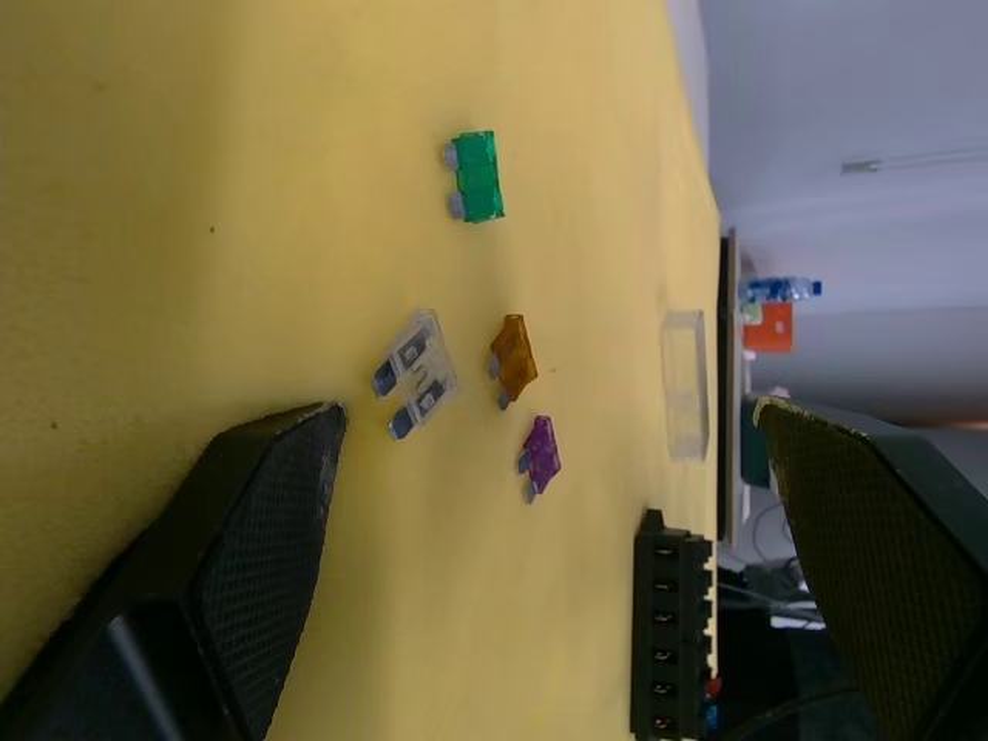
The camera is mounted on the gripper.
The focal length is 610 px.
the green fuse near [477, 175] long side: 1.9 cm
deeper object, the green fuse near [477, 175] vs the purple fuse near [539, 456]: The purple fuse
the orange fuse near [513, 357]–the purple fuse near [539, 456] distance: 3.2 cm
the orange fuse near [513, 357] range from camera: 15.2 cm
